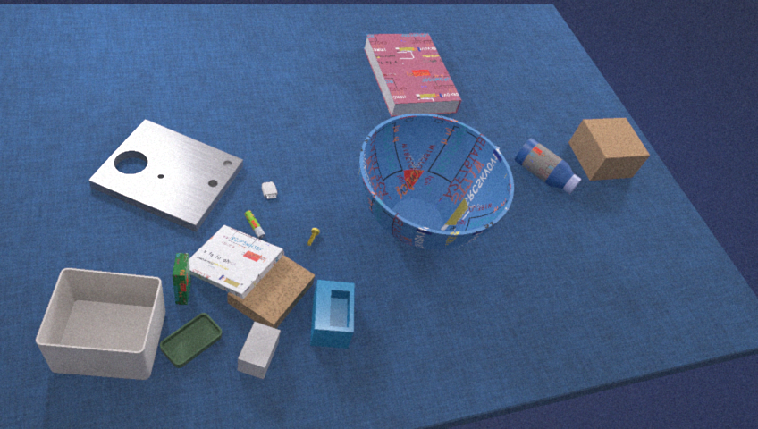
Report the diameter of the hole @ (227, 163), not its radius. Around 1.2 centimetres
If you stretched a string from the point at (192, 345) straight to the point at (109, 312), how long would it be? Around 10.7 centimetres
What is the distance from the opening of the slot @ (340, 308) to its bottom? Around 2.0 centimetres
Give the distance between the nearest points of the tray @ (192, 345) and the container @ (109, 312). Around 0.4 centimetres
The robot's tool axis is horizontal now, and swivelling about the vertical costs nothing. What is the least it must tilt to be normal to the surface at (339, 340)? Around 0°
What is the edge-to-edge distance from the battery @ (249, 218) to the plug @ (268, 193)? Around 3.3 centimetres
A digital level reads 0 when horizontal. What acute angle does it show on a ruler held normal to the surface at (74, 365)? Around 0°
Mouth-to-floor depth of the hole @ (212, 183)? Around 1.1 centimetres
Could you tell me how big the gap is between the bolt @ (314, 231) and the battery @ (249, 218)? Around 5.7 centimetres
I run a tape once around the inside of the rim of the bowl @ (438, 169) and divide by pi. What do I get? Around 20.2 centimetres
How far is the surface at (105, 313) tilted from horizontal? Around 0°
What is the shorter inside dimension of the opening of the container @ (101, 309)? Around 8.8 centimetres
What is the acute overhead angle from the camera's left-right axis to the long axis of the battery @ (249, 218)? Around 57°
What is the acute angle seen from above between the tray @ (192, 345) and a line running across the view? Around 47°
